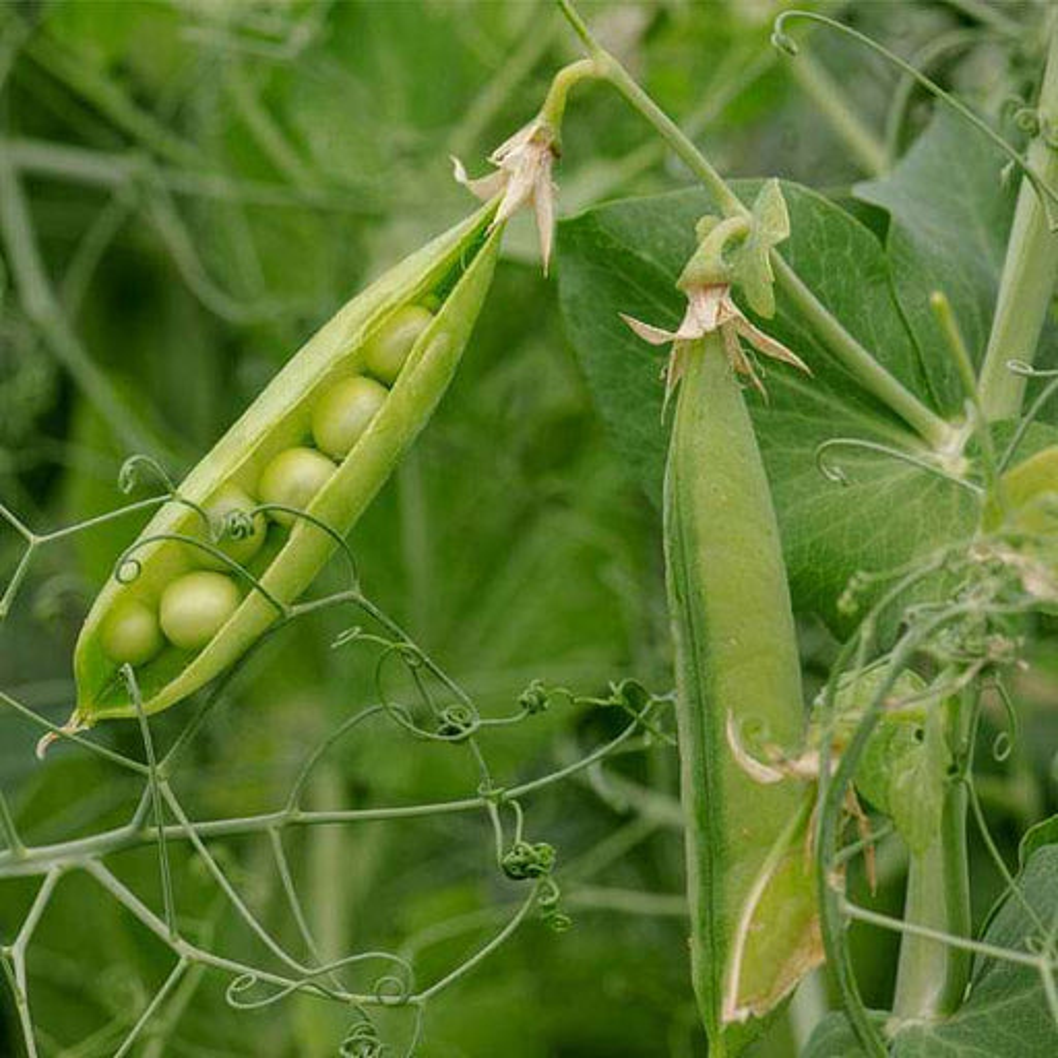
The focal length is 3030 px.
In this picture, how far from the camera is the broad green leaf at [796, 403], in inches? Approximately 15 inches.
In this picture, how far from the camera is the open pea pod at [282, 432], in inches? Approximately 14 inches.
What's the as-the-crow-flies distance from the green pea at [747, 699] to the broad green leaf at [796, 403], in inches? Approximately 3 inches.
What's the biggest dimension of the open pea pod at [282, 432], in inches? Approximately 3 inches.
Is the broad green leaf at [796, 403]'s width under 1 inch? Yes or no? No.
